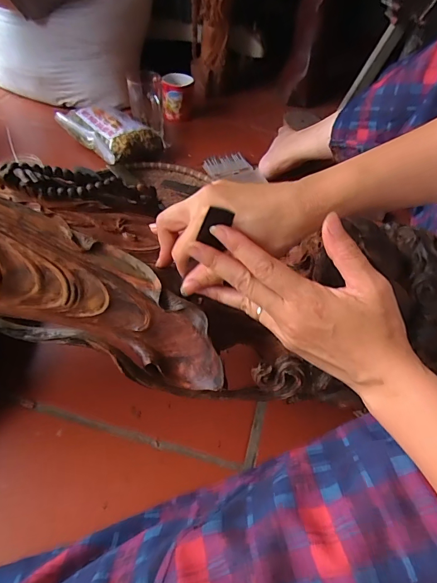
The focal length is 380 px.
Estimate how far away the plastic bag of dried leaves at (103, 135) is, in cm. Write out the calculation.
Edges: (55, 113), (163, 149)
Physical size ≈ 25.3 cm
Size in pixels = √((163 - 55)² + (149 - 113)²) = 114 px
Distance from the camera = focal length · physical size / size in pixels = 380 · 25.3 / 114 = 84.3 cm
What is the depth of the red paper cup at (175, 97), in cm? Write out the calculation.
Edges: (177, 73), (177, 121)
Physical size ≈ 12.0 cm
Size in pixels = 121 - 73 = 48 px
Distance from the camera = focal length · physical size / size in pixels = 380 · 12.0 / 48 = 95.0 cm
